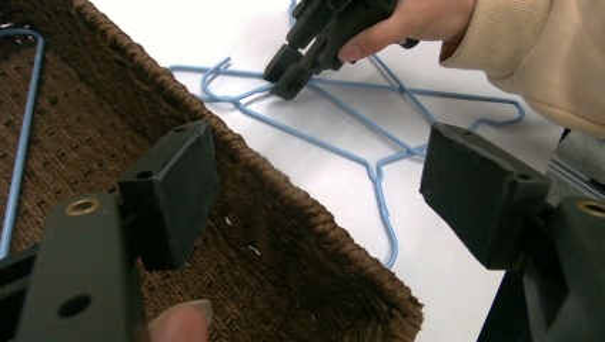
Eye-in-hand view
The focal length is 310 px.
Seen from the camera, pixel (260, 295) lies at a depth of 20.8 cm.
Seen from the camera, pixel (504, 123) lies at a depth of 34.8 cm.
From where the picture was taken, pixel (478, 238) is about 8.4 cm away.
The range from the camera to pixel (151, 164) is 7.9 cm.
